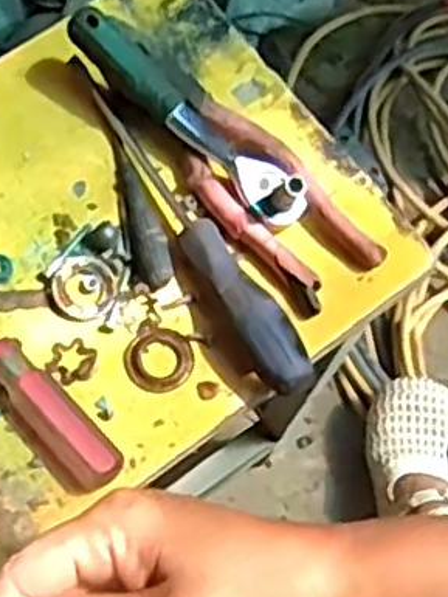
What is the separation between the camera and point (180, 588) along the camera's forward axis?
0.315 m

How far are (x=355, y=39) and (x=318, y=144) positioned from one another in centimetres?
60.9

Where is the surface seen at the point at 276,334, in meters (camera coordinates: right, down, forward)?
(0.025, 0.017, 0.450)

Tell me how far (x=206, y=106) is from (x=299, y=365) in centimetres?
15.4

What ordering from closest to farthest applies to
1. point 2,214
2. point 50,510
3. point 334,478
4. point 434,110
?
point 50,510 → point 2,214 → point 334,478 → point 434,110

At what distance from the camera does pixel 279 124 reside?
524 millimetres

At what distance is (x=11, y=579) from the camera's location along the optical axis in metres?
0.325

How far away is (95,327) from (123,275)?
31 mm

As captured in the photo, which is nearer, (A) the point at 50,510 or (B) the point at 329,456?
(A) the point at 50,510

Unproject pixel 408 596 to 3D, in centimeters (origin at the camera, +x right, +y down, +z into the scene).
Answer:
(6.4, 10.3, 32.6)

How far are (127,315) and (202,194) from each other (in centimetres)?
7.5

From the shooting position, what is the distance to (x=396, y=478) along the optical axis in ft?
2.735

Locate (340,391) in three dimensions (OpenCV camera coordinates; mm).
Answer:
(112, 91, 925)

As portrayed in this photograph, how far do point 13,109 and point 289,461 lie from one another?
499 millimetres

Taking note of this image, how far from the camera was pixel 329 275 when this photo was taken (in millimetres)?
489

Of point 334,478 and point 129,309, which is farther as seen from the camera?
point 334,478

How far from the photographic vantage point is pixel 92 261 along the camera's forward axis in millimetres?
481

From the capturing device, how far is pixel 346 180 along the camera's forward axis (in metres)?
0.516

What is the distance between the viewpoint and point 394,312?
3.075ft

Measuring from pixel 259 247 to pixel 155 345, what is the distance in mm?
73

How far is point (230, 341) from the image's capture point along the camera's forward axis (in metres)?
0.474

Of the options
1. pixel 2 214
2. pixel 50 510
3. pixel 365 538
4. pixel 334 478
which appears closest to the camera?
pixel 365 538

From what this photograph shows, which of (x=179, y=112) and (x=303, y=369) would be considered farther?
(x=179, y=112)
